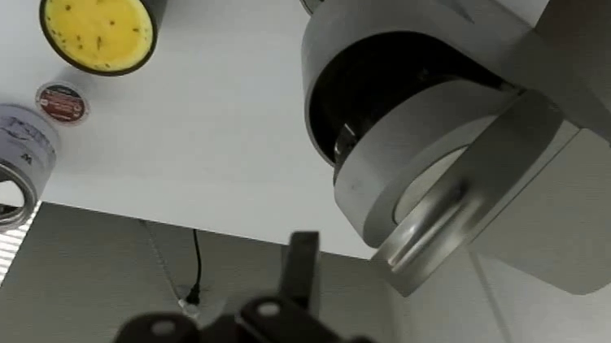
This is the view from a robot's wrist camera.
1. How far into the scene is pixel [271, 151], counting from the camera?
710 mm
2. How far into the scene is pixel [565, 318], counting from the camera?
780 mm
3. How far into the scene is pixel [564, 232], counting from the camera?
394 mm
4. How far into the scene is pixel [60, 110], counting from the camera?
616 mm
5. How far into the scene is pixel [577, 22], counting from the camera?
828 mm
